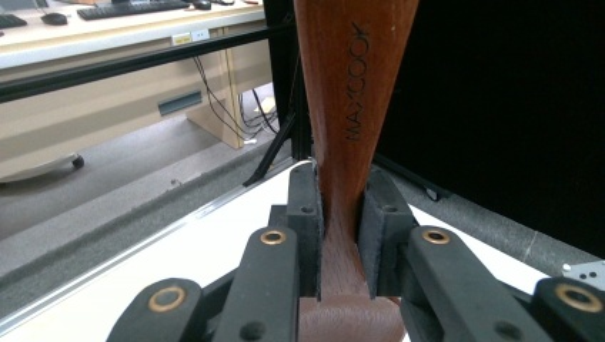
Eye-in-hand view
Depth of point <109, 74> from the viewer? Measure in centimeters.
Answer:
Approx. 94.0 centimeters.
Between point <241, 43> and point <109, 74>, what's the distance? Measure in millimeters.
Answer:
Approx. 504 millimeters.
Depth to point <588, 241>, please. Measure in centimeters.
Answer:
Approx. 113.2 centimeters.
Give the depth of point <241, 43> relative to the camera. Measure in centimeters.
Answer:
Approx. 123.3 centimeters.
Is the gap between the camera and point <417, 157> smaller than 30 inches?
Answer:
No.
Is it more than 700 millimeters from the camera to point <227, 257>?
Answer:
No.
